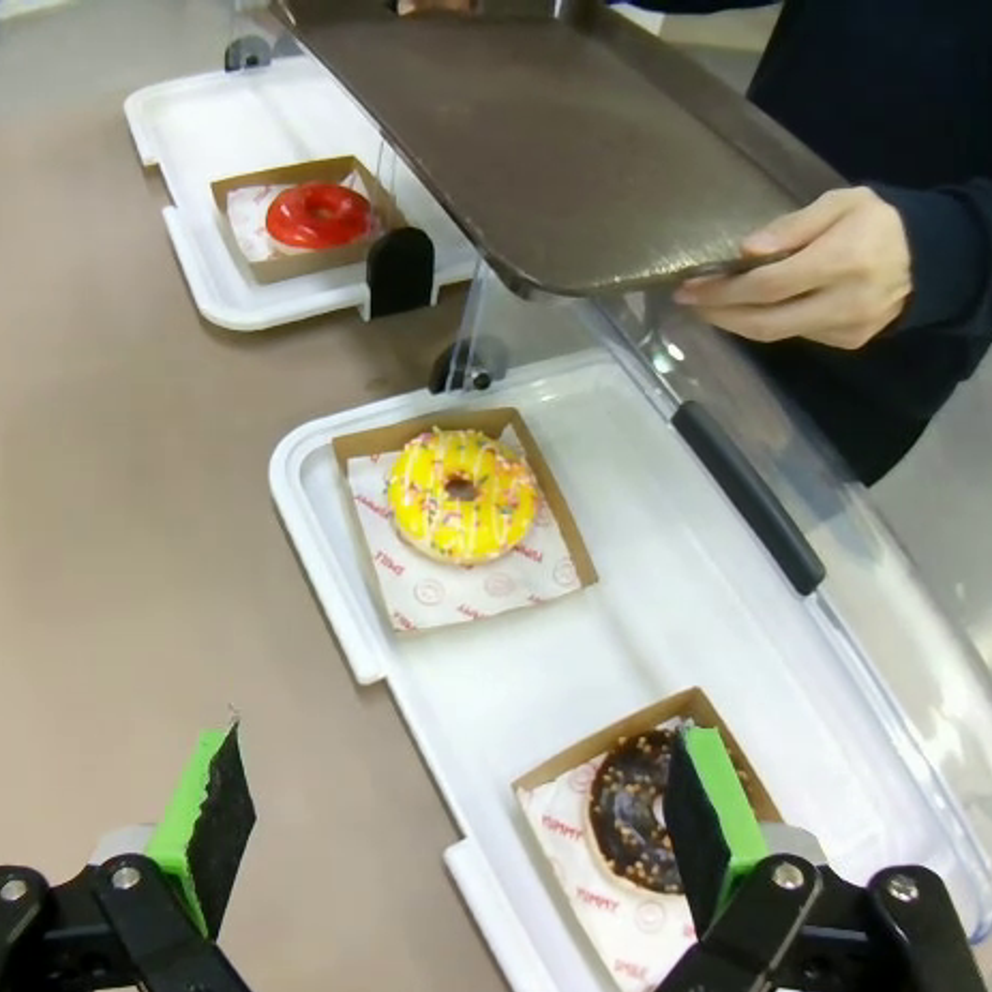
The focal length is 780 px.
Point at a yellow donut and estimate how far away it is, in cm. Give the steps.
Position in the image: (461, 491)
Edge pixels: (395, 464), (527, 530)
Apparent span = sqrt((527 - 395)^2 + (530 - 464)^2) = 148 px
Physical span: about 9.2 cm
Distance from the camera = focal length * physical span / apparent span = 780 * 9.2 / 148 = 48.5 cm
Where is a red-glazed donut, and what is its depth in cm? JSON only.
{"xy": [318, 215], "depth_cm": 61.5}
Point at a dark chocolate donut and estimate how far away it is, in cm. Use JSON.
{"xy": [633, 776], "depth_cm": 38.4}
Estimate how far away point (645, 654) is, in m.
0.46
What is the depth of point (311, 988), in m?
0.34
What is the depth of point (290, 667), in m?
0.44
